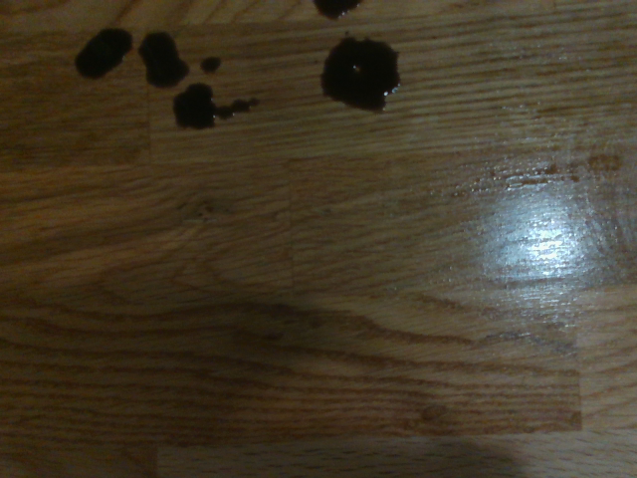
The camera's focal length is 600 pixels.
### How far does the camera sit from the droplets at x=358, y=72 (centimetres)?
22.5

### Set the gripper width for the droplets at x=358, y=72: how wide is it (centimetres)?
2.8

